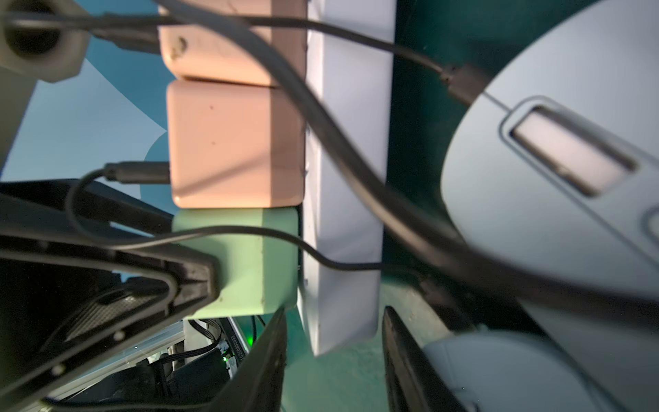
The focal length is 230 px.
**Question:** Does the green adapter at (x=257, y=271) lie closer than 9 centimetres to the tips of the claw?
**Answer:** Yes.

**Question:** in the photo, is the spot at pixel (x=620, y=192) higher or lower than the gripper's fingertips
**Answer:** Higher.

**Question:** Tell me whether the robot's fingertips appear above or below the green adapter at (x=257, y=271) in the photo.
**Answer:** Below.

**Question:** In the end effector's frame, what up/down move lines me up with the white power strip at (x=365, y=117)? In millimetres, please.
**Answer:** Up 76 millimetres.

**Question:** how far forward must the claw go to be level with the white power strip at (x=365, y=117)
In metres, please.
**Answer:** 0.015 metres.

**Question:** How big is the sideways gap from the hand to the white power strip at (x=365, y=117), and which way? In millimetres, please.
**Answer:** Right 11 millimetres.

